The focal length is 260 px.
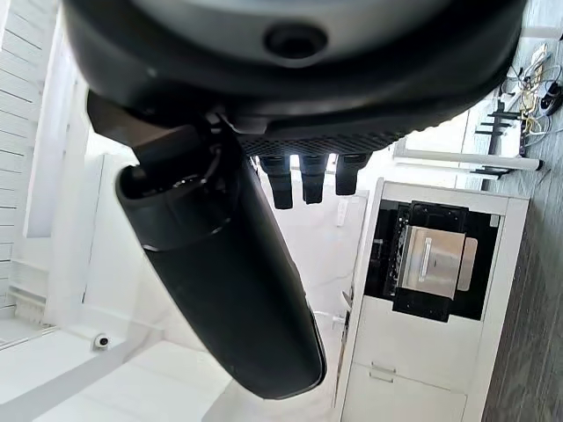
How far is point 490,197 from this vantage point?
1381mm

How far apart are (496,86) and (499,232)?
168.6 cm

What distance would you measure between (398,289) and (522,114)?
4.059ft

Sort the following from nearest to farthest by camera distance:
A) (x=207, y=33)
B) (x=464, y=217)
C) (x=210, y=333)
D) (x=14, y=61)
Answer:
(x=207, y=33), (x=210, y=333), (x=464, y=217), (x=14, y=61)

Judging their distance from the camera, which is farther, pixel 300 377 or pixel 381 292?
pixel 381 292

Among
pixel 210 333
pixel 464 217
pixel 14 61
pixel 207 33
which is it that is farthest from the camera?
pixel 14 61

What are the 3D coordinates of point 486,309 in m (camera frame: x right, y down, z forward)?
(1.051, 0.454, 1.367)

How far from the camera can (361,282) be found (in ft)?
4.927

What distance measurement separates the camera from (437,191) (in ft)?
4.727

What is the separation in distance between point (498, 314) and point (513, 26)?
69.33 inches

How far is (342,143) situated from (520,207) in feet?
5.697

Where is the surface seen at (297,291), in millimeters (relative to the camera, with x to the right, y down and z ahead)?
(5, 21, 80)

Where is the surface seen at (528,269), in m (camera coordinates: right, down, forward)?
(1.156, 0.230, 1.247)

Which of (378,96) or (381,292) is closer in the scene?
(378,96)

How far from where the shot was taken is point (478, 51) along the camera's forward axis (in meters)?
0.047

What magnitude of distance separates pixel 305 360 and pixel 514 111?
212.5cm

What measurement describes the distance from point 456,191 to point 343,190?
5.084 feet

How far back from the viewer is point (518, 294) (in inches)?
50.49

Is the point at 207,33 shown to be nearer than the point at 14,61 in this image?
Yes

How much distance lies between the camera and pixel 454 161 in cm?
140.0

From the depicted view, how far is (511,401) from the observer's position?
3.843 feet

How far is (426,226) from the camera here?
1.220m

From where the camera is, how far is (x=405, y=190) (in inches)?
58.18
